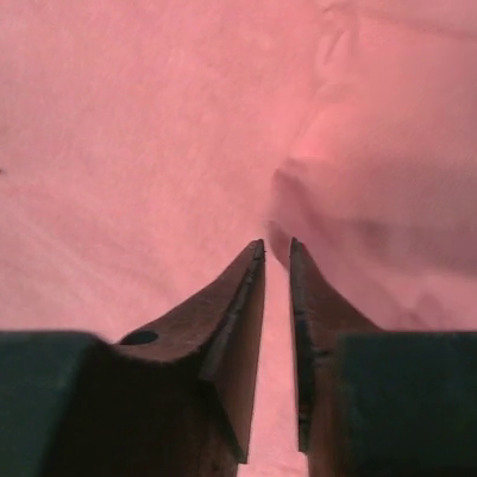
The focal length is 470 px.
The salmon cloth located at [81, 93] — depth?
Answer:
~19.4 cm
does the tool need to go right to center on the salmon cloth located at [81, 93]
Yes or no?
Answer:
no
